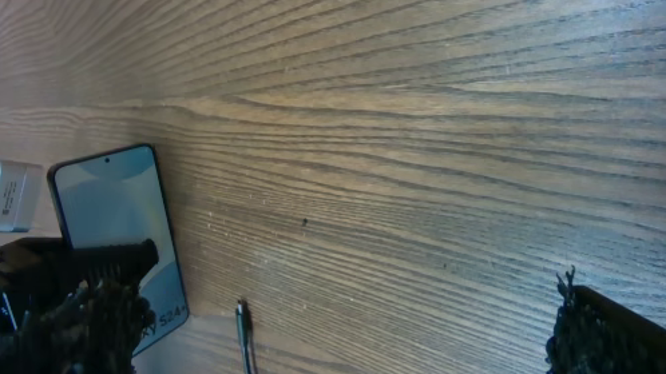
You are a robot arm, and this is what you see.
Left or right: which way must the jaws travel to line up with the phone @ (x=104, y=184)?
Left.
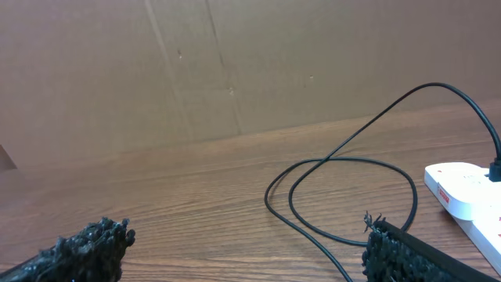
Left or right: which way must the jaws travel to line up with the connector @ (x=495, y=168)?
Right.
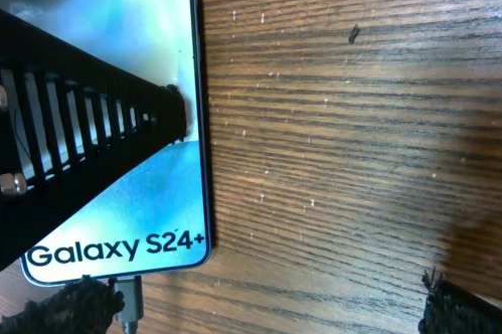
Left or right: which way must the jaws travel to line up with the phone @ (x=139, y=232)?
Left.
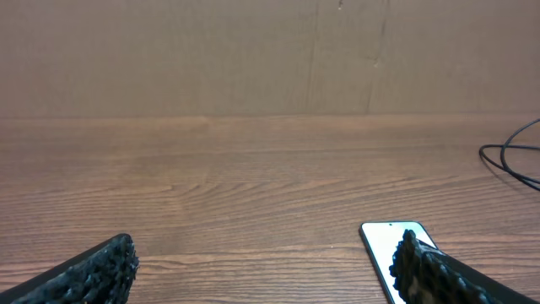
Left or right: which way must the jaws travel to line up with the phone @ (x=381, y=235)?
Right.
